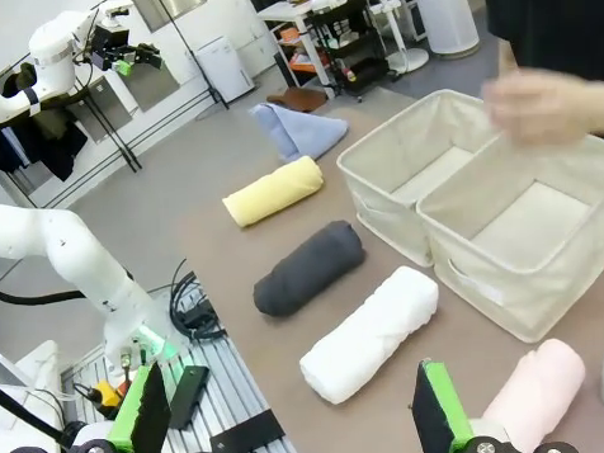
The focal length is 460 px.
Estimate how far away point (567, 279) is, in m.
0.51
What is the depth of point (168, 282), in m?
2.50
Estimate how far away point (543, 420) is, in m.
0.43
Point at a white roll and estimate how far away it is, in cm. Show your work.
Position in the image: (369, 334)
Edge pixels: (314, 390), (427, 277)
Apparent span = sqrt((427 - 314)^2 + (390 - 277)^2) = 160 px
Physical span: about 22.0 cm
Depth = focal length * physical span / apparent span = 460 * 22.0 / 160 = 63.2 cm
